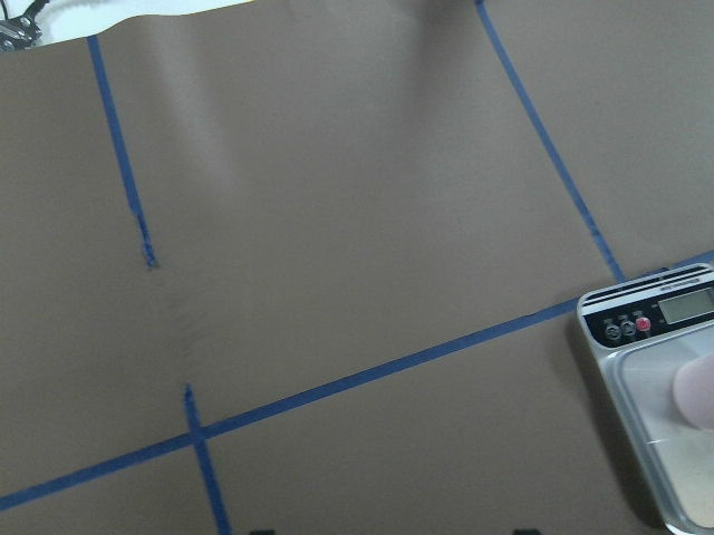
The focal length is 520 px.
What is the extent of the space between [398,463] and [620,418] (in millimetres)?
186

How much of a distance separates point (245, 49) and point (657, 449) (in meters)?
0.517

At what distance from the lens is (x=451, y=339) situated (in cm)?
45.2

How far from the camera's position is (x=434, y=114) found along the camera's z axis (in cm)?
51.9

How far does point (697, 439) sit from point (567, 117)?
32.0cm

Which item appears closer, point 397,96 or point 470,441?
point 470,441

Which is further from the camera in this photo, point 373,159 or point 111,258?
point 373,159

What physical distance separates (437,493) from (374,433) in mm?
68

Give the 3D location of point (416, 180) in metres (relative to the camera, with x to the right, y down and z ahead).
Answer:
(0.056, -0.087, 0.495)

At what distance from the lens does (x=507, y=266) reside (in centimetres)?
47.6

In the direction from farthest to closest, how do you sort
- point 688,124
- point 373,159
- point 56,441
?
point 688,124
point 373,159
point 56,441

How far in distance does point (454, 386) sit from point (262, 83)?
0.342 m

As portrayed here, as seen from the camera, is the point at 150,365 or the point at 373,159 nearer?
the point at 150,365

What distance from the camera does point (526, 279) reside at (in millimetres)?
474

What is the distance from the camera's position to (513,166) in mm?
508

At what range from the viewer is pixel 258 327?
0.442 meters

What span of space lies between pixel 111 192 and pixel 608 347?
18.02 inches

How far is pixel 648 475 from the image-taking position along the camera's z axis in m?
0.409

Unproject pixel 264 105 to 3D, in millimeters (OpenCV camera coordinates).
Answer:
(-90, -161, 506)

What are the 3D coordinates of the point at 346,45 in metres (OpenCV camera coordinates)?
(-0.011, -0.233, 0.535)

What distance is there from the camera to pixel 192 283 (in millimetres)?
449

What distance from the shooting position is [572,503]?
0.419 meters

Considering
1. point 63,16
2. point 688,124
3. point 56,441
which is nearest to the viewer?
point 56,441
